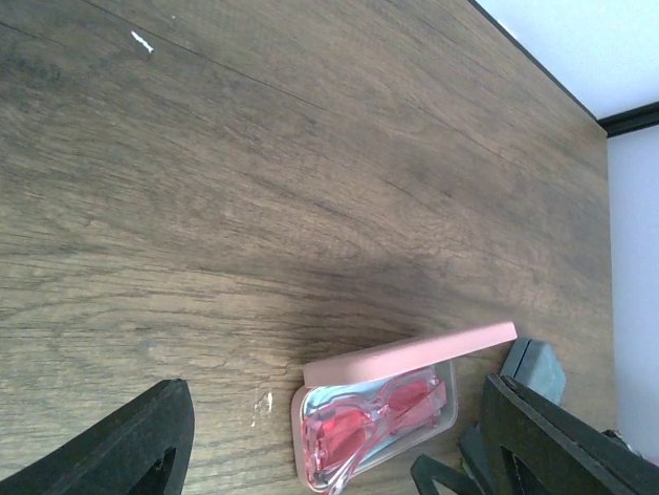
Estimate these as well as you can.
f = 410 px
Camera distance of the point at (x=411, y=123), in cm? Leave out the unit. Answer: 38.7
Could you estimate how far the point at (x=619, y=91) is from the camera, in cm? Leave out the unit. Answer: 67.0
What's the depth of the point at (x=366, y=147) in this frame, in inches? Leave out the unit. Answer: 13.7
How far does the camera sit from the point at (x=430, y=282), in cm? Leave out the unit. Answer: 38.0
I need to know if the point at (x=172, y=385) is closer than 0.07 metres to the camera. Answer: No
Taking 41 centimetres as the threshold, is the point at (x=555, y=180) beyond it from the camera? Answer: Yes
